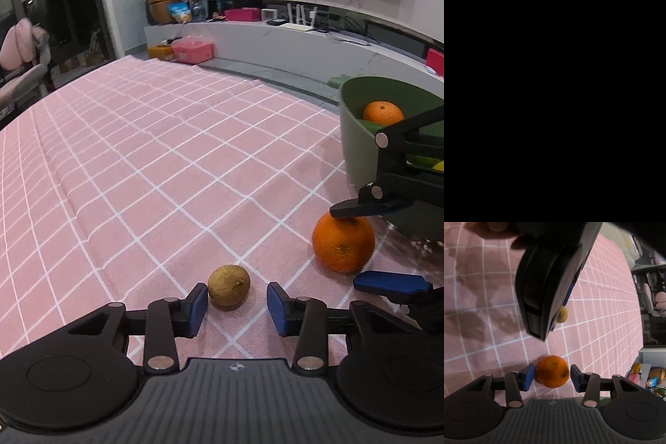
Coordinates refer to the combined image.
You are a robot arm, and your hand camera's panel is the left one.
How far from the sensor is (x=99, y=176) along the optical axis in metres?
0.28

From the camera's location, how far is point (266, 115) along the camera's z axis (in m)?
0.32

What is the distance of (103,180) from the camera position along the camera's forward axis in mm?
275

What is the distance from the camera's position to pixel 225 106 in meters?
0.35

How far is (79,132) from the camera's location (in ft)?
1.21

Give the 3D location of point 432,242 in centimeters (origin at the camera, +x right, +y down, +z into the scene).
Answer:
(19.5, 1.8, 18.0)

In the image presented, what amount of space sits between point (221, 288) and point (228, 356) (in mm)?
46

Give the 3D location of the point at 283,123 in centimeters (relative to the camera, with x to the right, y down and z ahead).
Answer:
(7.7, -12.8, 30.8)

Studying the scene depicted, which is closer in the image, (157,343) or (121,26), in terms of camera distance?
(157,343)

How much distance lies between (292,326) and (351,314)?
26 millimetres

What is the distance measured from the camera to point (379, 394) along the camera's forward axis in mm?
41

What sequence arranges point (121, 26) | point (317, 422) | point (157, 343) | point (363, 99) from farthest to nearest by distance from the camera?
point (121, 26) > point (363, 99) > point (157, 343) > point (317, 422)

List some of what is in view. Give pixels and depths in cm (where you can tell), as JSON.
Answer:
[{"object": "orange", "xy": [344, 241], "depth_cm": 15.7}, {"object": "green bowl", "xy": [355, 137], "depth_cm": 16.2}, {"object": "small brown fruit", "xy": [229, 285], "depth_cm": 15.9}, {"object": "pink checked cloth", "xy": [133, 164], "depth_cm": 28.6}, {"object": "pink chair", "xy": [17, 47]}, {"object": "white counter", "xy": [270, 38], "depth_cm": 139.6}]

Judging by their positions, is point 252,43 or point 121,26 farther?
point 121,26

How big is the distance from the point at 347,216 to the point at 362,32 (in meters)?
1.86

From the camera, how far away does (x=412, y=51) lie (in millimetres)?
1037

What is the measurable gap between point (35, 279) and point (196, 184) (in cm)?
19.4

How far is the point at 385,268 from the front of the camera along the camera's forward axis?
0.17 meters
